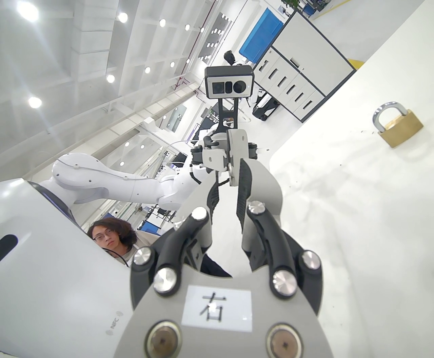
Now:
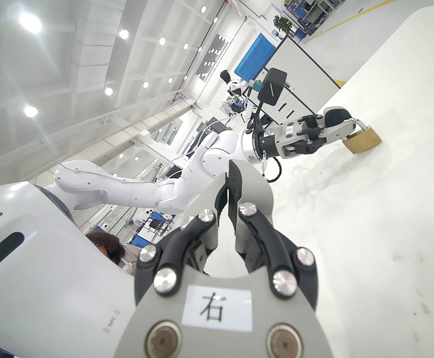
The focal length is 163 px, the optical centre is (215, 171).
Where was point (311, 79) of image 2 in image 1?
[323, 58]
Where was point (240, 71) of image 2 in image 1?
[245, 51]
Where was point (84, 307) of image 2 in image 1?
[84, 309]
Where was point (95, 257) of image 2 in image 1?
[96, 255]
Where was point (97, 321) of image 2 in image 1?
[99, 323]
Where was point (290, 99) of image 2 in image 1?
[299, 80]
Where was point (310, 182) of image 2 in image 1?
[329, 174]
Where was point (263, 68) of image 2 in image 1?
[270, 47]
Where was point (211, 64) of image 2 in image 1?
[214, 46]
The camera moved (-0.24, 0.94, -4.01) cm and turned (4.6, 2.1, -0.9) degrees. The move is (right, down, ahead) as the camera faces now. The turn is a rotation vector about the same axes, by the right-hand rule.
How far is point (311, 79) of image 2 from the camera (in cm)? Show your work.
Match in image 1: (323, 58)
Lens distortion: too large to triangulate
Depth by eye ≈ 158.5 cm
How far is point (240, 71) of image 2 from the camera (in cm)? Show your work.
Match in image 1: (245, 51)
Lens distortion: small
Without the rotation = (245, 51) rotated by (-4.6, -2.1, 0.9) degrees = (239, 71)
Parallax in x = 239 - 240 = -1 px, too small to triangulate
Depth by eye ≈ 168.5 cm
